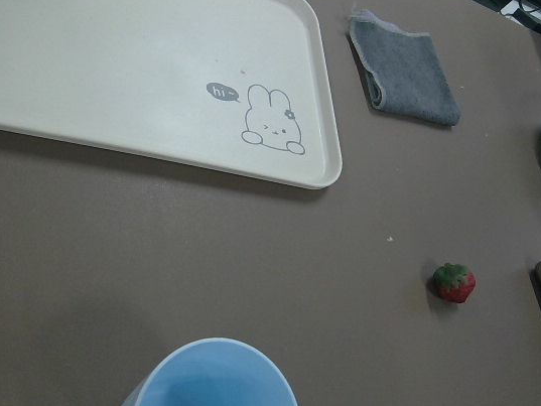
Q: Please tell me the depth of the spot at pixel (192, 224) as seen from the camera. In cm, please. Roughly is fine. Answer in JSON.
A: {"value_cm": 32}
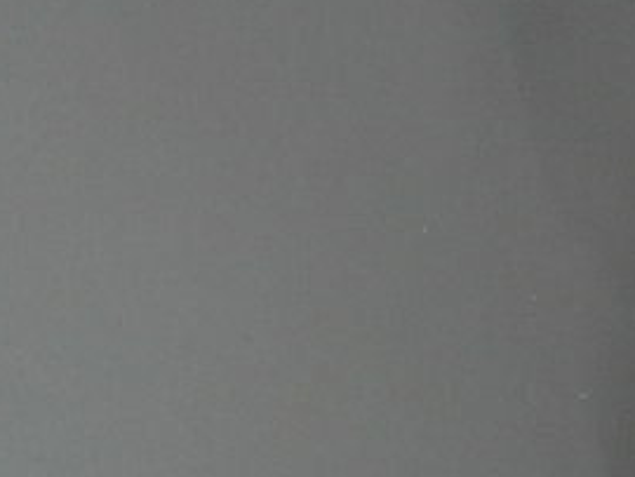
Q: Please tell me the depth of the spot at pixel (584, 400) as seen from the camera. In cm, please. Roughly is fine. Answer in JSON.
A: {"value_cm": 34}
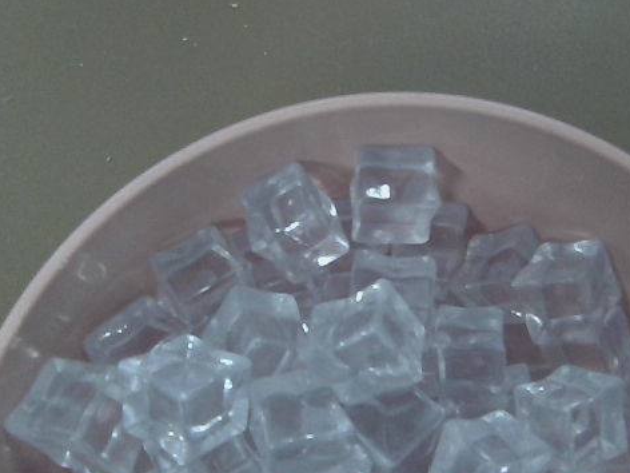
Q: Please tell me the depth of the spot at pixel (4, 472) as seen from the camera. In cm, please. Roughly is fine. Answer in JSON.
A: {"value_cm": 15}
